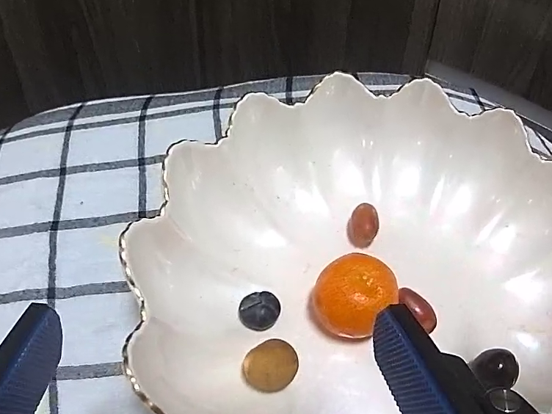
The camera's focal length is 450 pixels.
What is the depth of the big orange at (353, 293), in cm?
23.0
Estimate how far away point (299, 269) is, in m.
0.26
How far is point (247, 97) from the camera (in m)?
0.27
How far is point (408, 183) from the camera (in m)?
0.29
